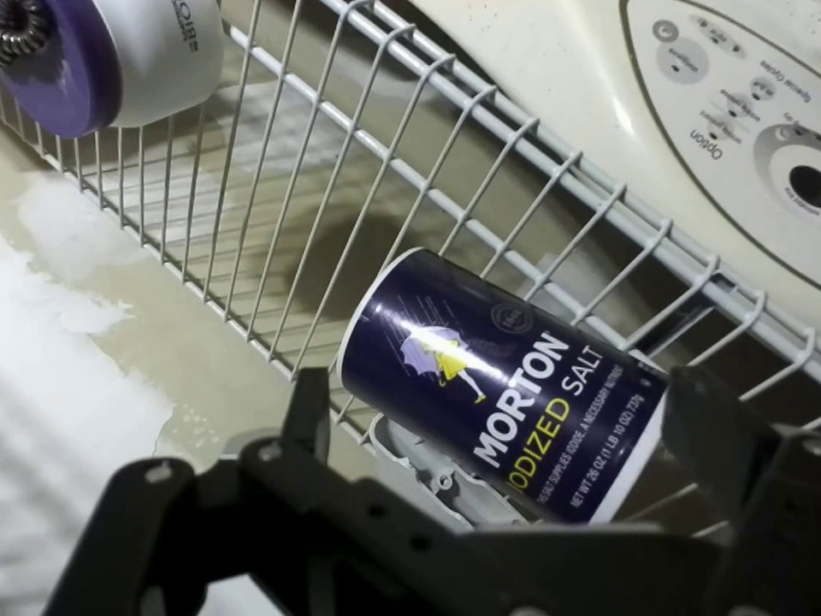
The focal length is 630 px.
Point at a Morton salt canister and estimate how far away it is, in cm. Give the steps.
Position in the image: (534, 403)
Opposite edges: (357, 310), (643, 465)
Span in the image = √((643 − 357)² + (465 − 310)²) = 325 px
Real span ≈ 13.4 cm
Distance = focal length × real span ÷ span in the image = 630 × 13.4 ÷ 325 = 26.0 cm
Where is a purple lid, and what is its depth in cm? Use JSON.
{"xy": [63, 82], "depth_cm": 31.2}
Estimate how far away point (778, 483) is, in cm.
9.8
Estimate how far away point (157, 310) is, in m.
0.544
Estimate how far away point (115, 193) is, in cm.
53.4
